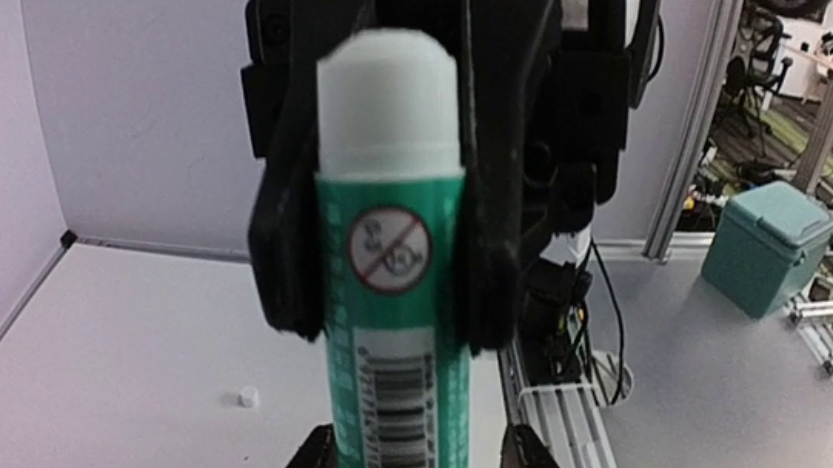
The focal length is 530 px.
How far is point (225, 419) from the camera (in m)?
0.532
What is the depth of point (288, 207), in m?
0.061
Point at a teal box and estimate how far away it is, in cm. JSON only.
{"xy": [773, 230], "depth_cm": 68.6}
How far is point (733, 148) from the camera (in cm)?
346.6
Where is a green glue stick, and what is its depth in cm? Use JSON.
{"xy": [390, 180], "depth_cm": 5.9}
